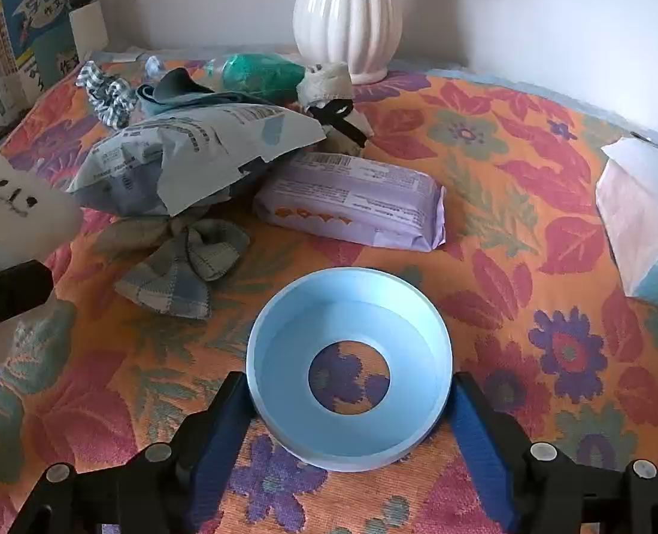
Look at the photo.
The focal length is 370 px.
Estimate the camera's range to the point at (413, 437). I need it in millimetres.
roughly 92 millimeters
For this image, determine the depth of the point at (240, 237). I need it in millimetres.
roughly 153 millimeters
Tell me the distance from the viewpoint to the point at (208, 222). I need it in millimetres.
roughly 150 millimeters
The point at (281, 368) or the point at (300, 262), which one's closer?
the point at (281, 368)
